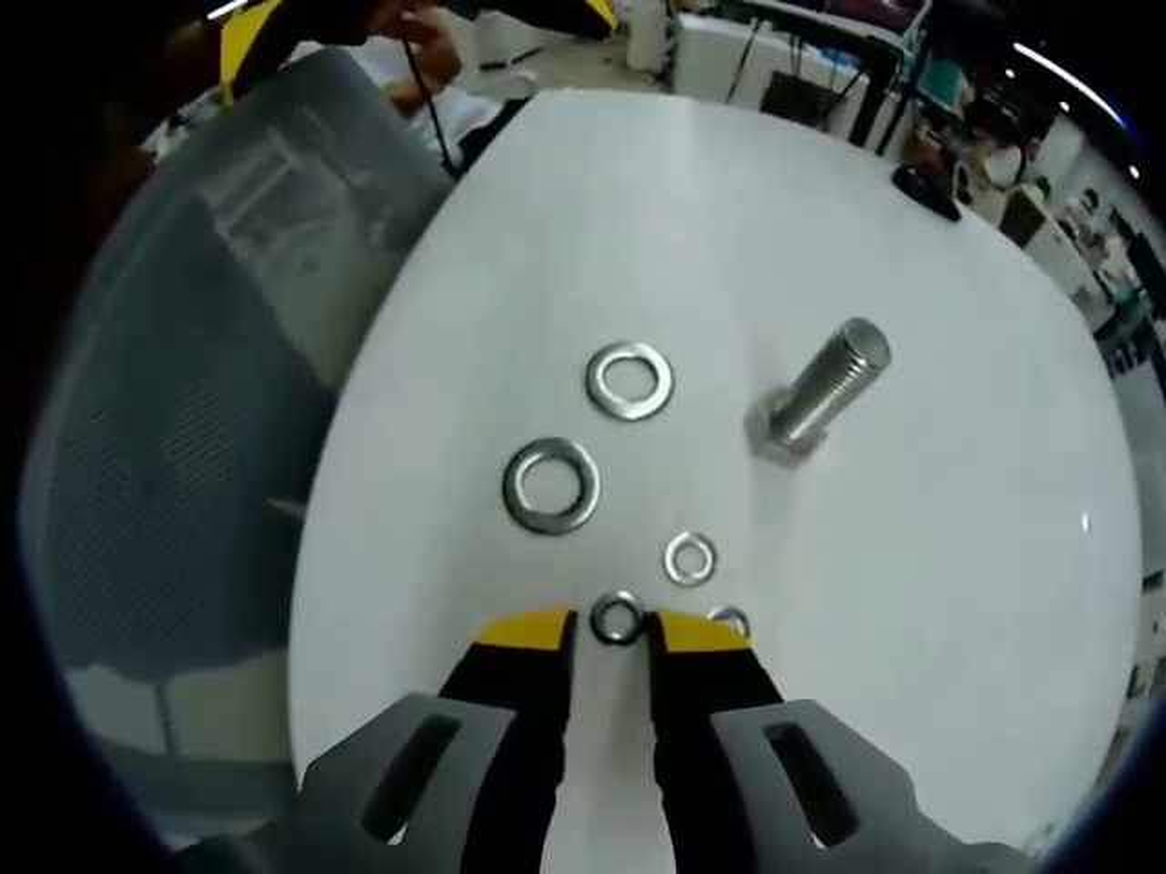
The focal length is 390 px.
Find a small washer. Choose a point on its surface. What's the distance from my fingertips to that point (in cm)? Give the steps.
Where the fingertips would meet: at (609, 619), depth ≈ 12.5 cm
Small washer: at (629, 410), depth ≈ 14.8 cm
Forward = object depth - fingertip depth = 14.8 - 12.5 = 2.3 cm
Right of the fingertips ≈ 0.8 cm
Down from the fingertips ≈ -7.5 cm
Straight-line distance = √(forward² + right² + down²) = √(2.3² + 0.8² + (-7.5)²) = 7.9 cm
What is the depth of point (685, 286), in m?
0.17
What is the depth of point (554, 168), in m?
0.22
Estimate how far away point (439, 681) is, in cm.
11.0
